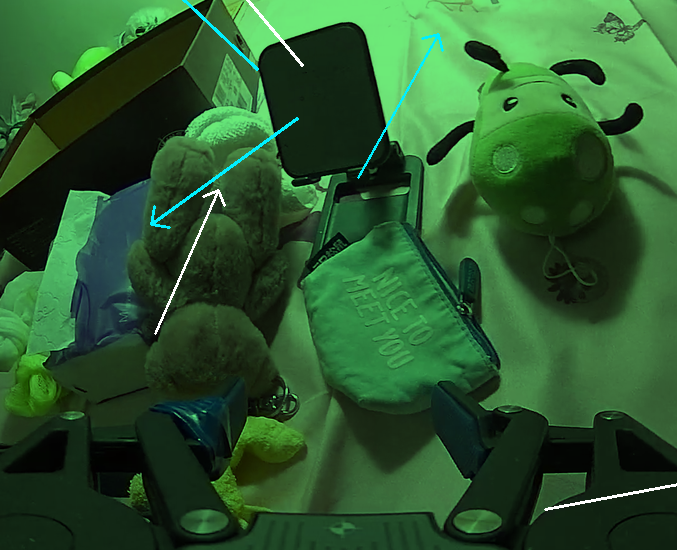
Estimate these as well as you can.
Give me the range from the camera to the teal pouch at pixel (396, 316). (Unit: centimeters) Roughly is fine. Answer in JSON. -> {"result_cm": 24}
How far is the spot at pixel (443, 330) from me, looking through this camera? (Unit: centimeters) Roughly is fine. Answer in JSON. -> {"result_cm": 23}
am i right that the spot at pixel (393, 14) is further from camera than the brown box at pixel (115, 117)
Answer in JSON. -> {"result": true}
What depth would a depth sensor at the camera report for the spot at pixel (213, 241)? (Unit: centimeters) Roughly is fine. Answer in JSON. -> {"result_cm": 26}
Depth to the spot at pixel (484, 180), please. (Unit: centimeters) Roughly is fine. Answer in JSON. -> {"result_cm": 23}
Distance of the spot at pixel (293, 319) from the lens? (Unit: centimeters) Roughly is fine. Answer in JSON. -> {"result_cm": 28}
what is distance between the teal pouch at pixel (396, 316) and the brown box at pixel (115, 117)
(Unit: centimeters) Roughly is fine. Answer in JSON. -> {"result_cm": 28}
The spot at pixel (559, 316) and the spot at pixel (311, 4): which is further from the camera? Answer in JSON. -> {"result": "spot at pixel (311, 4)"}
